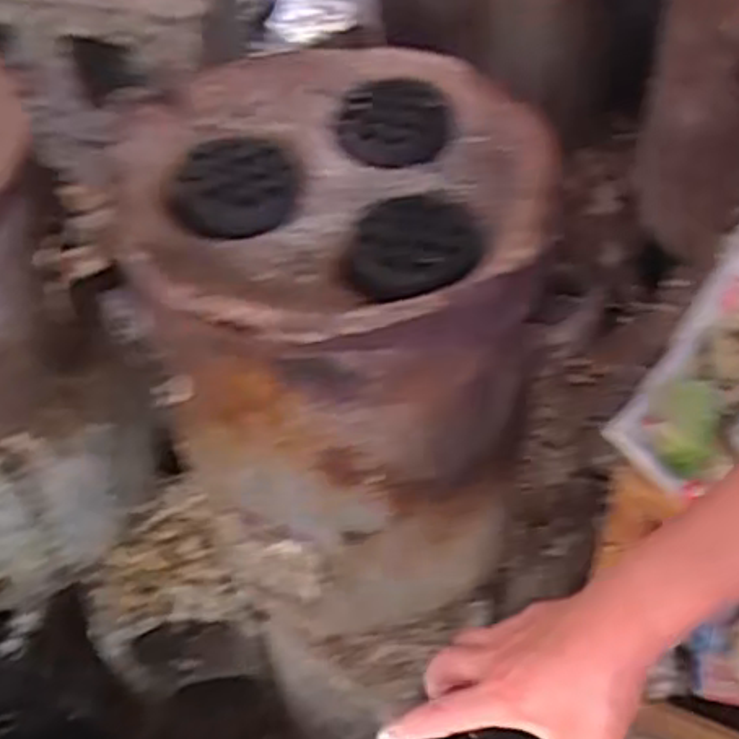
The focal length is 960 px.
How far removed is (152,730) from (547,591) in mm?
576

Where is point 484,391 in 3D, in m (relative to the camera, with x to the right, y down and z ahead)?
(0.095, 0.018, 0.792)

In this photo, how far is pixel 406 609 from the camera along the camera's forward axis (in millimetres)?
1012

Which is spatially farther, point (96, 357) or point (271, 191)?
point (96, 357)

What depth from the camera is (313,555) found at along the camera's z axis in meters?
0.906

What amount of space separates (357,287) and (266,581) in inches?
15.58

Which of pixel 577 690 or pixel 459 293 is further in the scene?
pixel 459 293

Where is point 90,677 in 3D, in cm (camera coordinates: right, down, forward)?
(-41.4, 46.0, 143.7)

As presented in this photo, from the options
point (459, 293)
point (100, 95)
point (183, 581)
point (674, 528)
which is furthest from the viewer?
point (100, 95)

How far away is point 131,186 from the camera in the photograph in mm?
798

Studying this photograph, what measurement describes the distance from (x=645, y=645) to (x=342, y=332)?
0.331 meters

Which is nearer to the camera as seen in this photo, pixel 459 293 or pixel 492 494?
pixel 459 293

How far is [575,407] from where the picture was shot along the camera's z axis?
1559 millimetres

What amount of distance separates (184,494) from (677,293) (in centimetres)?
77.4

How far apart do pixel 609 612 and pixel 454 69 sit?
591 millimetres

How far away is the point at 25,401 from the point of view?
92.3 cm

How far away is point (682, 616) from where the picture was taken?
44.6 cm

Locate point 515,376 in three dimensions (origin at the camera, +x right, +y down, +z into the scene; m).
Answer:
(0.122, 0.006, 0.798)

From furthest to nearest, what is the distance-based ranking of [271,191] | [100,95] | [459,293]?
[100,95] > [271,191] > [459,293]

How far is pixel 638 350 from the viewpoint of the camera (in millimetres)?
1404

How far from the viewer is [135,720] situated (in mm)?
1316

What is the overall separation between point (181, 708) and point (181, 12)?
89.7 centimetres

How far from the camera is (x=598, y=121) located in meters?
1.558
